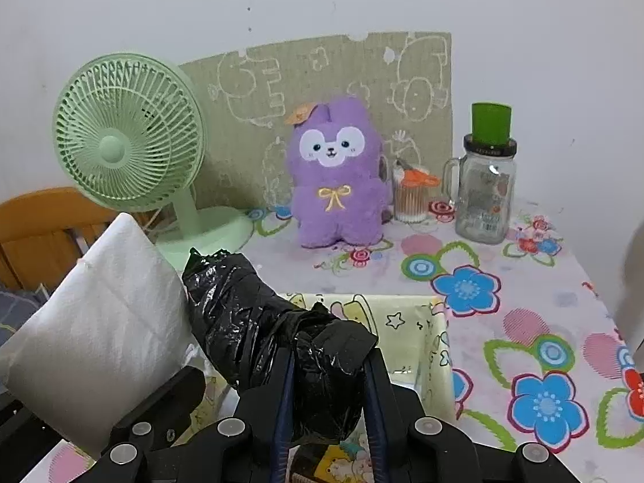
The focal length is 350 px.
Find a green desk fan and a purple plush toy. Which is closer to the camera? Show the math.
Green desk fan: pixel (128, 120), depth ≈ 32.5 cm
Purple plush toy: pixel (341, 197), depth ≈ 45.5 cm
Depths: 32.5 < 45.5
Closer to the camera: green desk fan
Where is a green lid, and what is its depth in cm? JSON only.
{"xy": [490, 120], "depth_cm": 36.5}
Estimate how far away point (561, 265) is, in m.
0.394
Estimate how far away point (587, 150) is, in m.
0.472
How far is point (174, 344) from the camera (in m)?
0.136
